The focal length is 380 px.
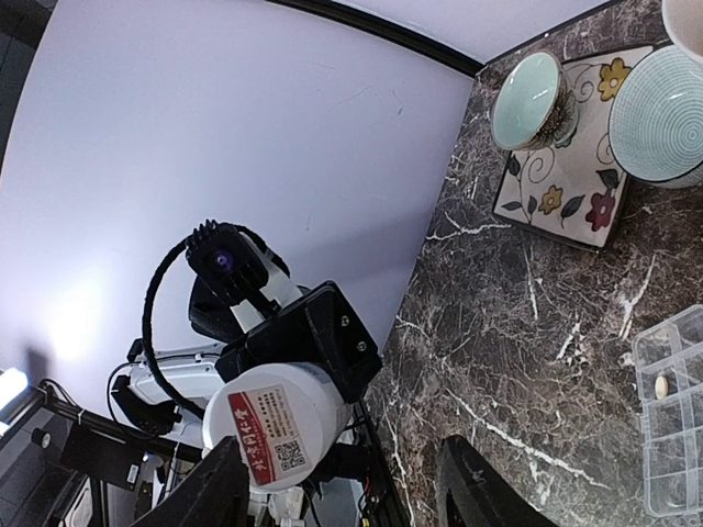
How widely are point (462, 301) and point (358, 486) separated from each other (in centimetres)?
39.7

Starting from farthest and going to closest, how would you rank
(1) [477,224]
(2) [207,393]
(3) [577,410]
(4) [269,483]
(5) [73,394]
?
(5) [73,394] > (1) [477,224] > (2) [207,393] > (3) [577,410] > (4) [269,483]

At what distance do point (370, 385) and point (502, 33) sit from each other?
2.318 ft

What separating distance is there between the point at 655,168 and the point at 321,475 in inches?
23.53

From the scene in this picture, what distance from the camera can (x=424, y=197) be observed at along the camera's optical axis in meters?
0.725

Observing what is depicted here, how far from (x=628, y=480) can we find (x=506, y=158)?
38.7 centimetres

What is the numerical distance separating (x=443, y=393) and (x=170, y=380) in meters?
0.347

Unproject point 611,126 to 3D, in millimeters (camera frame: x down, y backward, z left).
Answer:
(-106, -226, -209)

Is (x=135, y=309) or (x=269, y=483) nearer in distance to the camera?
(x=269, y=483)

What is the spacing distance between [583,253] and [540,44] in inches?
13.55

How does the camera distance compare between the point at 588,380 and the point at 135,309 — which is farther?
the point at 135,309

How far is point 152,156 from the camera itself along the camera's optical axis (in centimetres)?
64.4

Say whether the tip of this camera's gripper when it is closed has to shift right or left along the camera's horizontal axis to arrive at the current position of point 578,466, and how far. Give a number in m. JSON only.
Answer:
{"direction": "right", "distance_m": 0.189}

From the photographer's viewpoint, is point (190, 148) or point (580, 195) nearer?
point (580, 195)

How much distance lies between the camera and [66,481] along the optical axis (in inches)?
128.53

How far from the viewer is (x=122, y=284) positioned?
2.218 ft

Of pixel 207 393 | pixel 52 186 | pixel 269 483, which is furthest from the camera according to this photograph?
pixel 52 186

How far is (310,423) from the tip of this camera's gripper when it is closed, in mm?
26

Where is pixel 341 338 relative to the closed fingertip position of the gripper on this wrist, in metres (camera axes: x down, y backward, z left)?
(-0.009, -0.120, 0.000)

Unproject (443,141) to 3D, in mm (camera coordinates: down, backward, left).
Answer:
(-248, -712, -206)

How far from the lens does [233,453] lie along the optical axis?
8.5cm

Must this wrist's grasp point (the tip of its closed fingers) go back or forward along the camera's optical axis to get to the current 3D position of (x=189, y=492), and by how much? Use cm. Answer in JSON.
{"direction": "back", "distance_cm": 2.9}

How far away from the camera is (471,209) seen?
0.546 meters

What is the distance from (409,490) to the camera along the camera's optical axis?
45.5 centimetres

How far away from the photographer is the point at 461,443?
0.084m

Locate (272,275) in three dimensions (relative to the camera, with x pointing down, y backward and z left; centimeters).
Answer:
(0.7, -25.0, 4.6)

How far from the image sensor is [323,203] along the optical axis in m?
0.707
